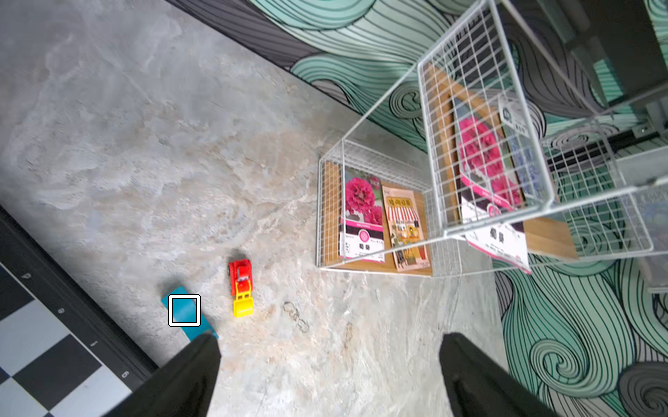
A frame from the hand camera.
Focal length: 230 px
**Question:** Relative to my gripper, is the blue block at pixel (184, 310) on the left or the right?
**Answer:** left

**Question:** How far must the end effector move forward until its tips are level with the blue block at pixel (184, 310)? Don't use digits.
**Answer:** one hundred forty-two millimetres

